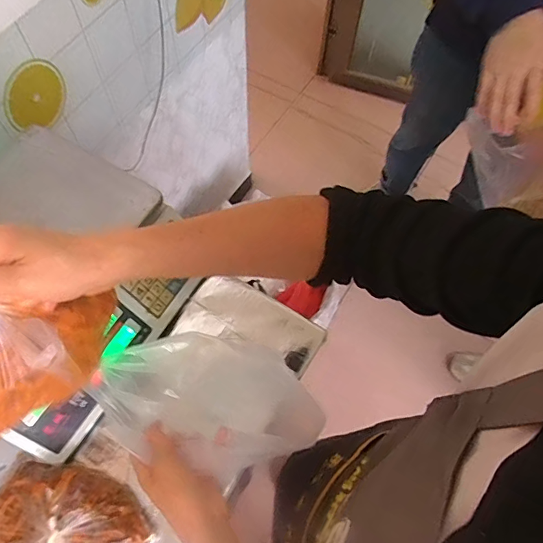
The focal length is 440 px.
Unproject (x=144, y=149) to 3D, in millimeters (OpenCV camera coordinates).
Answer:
(-289, -274, 1000)

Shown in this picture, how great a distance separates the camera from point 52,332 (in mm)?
310

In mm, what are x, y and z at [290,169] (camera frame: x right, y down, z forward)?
(72, -426, 1911)

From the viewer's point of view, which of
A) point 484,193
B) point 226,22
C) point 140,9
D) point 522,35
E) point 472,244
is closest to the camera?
point 472,244

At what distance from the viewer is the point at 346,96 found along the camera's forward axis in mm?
2235

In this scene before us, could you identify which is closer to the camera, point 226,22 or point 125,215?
point 125,215

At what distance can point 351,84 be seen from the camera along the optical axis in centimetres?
226.3

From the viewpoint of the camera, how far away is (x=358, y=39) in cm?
212.7

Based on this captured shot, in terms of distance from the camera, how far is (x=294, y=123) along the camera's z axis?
2048 millimetres

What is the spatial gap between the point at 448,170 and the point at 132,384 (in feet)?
5.76

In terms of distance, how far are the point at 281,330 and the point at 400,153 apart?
3.544 feet

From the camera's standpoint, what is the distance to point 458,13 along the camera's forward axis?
2.889 feet

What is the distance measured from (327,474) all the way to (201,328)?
0.814 ft

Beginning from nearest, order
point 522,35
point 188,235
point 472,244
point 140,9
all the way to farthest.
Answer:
point 472,244 → point 188,235 → point 522,35 → point 140,9

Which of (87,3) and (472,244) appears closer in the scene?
(472,244)

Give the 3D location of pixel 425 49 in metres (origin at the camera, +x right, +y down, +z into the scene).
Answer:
(0.336, -0.489, 1.044)

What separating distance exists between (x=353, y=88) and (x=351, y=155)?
47.0cm

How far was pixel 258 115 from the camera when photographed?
1.99 metres

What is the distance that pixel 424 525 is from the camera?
24.7 centimetres

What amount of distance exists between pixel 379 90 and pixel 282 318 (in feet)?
6.45

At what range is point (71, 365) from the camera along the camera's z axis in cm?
33.4

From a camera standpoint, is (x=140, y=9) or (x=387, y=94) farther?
(x=387, y=94)

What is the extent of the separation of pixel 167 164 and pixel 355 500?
1.02 meters
